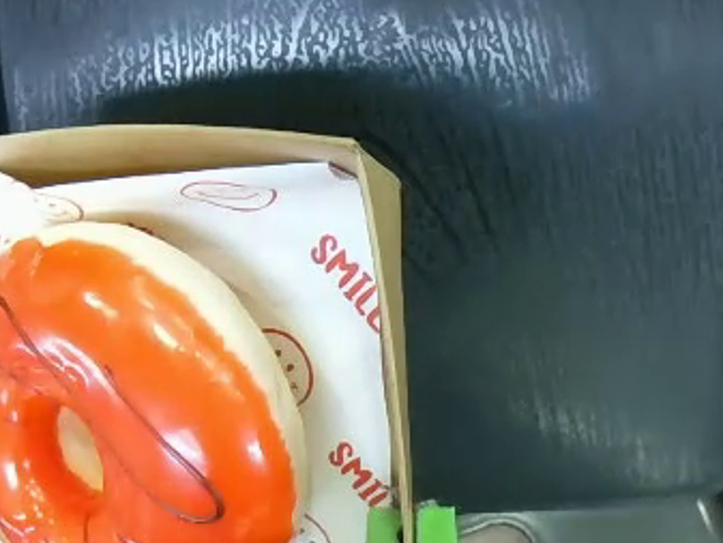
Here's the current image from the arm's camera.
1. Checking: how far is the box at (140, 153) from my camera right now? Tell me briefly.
The camera is 0.148 m from the box at (140, 153).
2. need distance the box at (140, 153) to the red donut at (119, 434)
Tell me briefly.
I get 0.054 m.
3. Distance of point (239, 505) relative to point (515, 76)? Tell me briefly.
Looks like 0.150 m.
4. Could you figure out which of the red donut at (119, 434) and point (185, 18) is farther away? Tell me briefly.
Point (185, 18) lies farther out.
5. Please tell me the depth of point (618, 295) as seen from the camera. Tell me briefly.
I'd say 0.243 m.
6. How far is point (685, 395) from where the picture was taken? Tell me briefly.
0.253 m from the camera.
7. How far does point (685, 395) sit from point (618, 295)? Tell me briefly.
They're about 0.047 m apart.
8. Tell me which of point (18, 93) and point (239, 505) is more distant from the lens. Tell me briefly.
Point (18, 93), I'd say.
